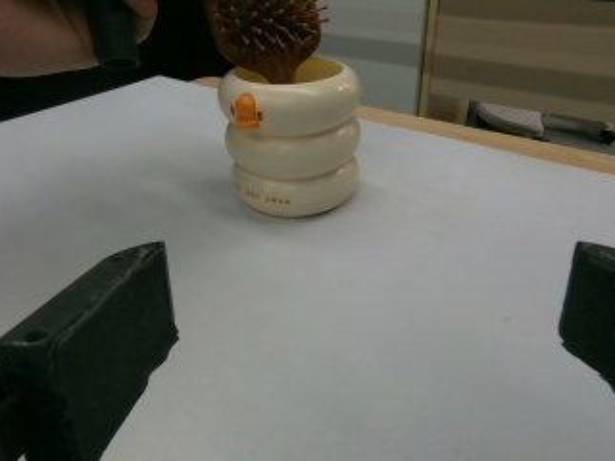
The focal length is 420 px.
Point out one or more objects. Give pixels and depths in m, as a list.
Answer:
- cup (291, 154): 0.285 m
- brush (268, 33): 0.288 m

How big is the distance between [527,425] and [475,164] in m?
0.260

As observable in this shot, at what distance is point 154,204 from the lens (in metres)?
0.348

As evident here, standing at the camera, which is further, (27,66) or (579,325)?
(27,66)

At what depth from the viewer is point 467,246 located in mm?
281

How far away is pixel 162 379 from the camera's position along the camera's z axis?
0.208 metres

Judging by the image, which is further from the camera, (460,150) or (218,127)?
(218,127)

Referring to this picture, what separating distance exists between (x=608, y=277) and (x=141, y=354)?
8.9 cm

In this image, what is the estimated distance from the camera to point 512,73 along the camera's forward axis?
1287 millimetres

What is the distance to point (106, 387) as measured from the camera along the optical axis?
0.067 metres

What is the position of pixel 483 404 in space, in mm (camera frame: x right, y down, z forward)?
(81, 80, 187)

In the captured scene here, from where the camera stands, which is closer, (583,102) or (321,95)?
(321,95)

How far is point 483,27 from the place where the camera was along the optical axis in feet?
4.149

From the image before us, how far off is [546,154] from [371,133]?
18.3cm

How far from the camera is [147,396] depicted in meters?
0.200

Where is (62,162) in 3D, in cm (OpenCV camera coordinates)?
(-24.1, -6.7, 42.2)

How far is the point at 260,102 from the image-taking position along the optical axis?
265mm

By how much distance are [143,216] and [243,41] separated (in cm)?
15.3
